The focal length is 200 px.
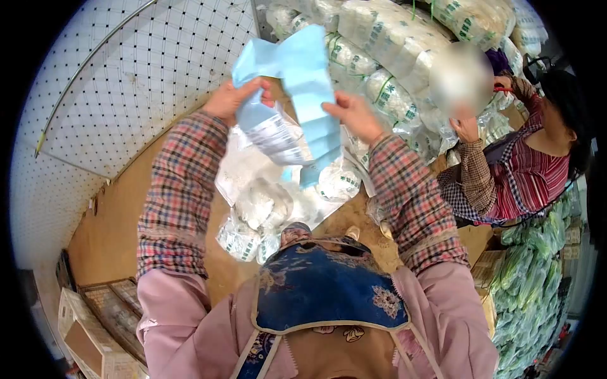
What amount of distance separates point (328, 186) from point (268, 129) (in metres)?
0.88

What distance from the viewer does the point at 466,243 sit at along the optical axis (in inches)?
49.45

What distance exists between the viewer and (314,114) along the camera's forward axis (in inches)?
12.54

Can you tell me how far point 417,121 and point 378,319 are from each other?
0.62m

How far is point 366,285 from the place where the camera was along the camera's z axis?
0.25m

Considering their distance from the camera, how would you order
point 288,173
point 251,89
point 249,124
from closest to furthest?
point 251,89
point 249,124
point 288,173

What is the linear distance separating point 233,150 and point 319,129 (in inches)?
38.87

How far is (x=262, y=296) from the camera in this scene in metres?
0.22

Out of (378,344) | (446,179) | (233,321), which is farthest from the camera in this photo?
(446,179)

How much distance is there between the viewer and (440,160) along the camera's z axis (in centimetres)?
131.7

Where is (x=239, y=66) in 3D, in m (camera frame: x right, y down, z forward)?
(-0.102, -0.206, 0.232)

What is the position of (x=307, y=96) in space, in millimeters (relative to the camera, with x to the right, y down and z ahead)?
(2, -176, 297)

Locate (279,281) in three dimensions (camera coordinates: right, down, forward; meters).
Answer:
(-0.038, 0.114, 0.256)

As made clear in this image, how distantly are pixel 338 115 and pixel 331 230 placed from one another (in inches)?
38.64

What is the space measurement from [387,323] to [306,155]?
0.35m

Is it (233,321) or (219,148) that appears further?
(219,148)

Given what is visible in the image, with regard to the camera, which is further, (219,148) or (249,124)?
(249,124)

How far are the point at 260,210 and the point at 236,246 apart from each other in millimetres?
262

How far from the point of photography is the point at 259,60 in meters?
0.24

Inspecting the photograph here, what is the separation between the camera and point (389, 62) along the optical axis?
486mm

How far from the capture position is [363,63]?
571mm

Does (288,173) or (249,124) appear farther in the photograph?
(288,173)

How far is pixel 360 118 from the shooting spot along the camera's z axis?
0.28 metres
